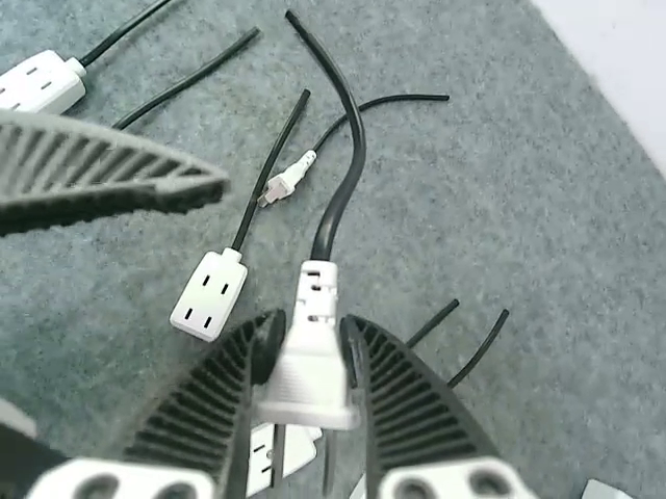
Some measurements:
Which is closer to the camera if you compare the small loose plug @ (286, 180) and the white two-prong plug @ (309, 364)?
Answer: Should be the white two-prong plug.
